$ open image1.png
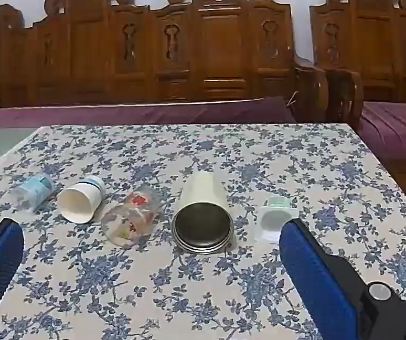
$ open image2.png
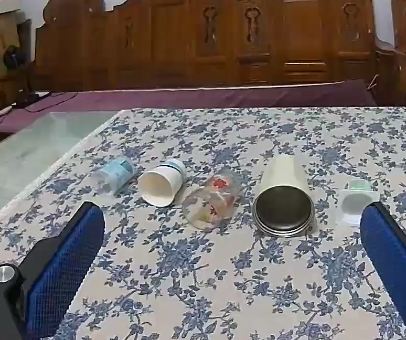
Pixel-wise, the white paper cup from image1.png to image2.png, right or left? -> Right.
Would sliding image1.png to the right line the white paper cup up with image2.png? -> Yes.
